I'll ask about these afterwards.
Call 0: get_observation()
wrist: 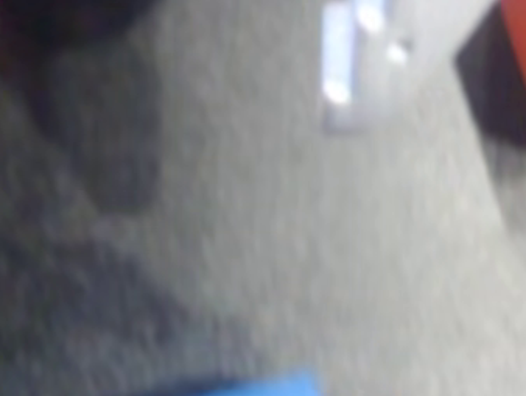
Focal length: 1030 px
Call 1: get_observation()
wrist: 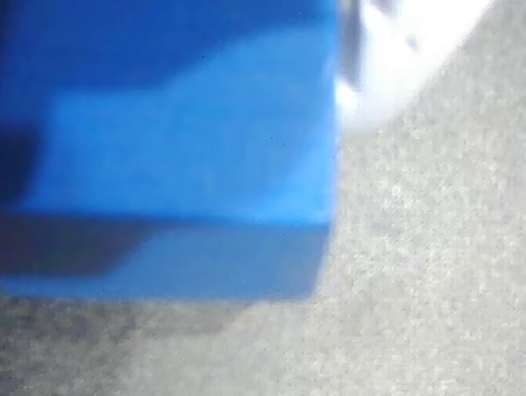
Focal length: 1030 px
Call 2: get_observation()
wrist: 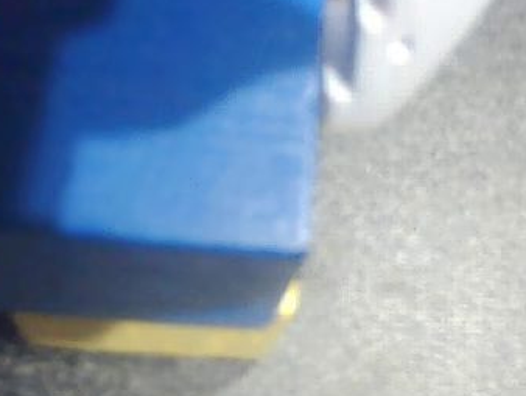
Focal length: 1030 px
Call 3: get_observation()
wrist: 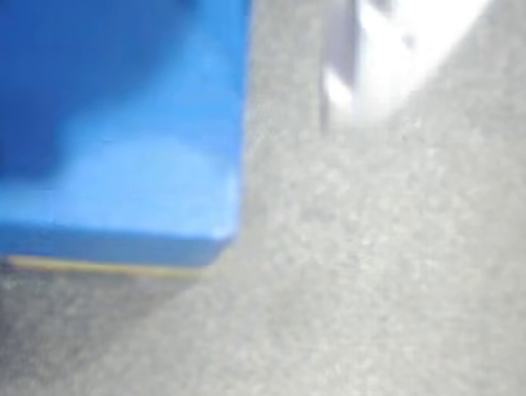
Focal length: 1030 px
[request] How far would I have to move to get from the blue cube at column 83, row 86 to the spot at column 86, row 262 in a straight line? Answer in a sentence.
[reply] A string stretched from the blue cube at column 83, row 86 to the spot at column 86, row 262 would measure 0.04 metres.
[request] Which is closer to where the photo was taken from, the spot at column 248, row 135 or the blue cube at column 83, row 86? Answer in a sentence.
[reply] Of the spot at column 248, row 135 and the blue cube at column 83, row 86, the shallower in depth is the blue cube at column 83, row 86.
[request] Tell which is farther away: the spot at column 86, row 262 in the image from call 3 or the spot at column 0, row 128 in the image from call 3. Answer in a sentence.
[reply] Of the spot at column 86, row 262 in the image from call 3 and the spot at column 0, row 128 in the image from call 3, the one with the larger depth is the spot at column 86, row 262 in the image from call 3.
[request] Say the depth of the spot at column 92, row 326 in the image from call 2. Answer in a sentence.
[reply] The camera sees the spot at column 92, row 326 in the image from call 2 at a depth of 0.11 metres.
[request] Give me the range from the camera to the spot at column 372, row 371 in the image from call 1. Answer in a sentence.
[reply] As far as I can tell, the spot at column 372, row 371 in the image from call 1 is 0.16 metres from the camera.
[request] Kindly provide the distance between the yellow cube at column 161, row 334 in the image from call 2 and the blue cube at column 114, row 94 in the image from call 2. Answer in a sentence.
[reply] The real-world distance between the yellow cube at column 161, row 334 in the image from call 2 and the blue cube at column 114, row 94 in the image from call 2 is approximately 0.04 metres.
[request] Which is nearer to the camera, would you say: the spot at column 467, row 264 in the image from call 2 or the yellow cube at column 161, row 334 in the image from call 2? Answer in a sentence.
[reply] When the spot at column 467, row 264 in the image from call 2 and the yellow cube at column 161, row 334 in the image from call 2 are compared by distance to the camera, the closer is the yellow cube at column 161, row 334 in the image from call 2.
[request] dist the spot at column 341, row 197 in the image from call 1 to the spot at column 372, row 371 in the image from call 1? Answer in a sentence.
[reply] distance from the spot at column 341, row 197 in the image from call 1 to the spot at column 372, row 371 in the image from call 1 is roughly 0.03 metres
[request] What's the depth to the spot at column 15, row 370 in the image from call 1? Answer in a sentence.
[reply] The spot at column 15, row 370 in the image from call 1 appears at a camera distance of 0.16 metres.
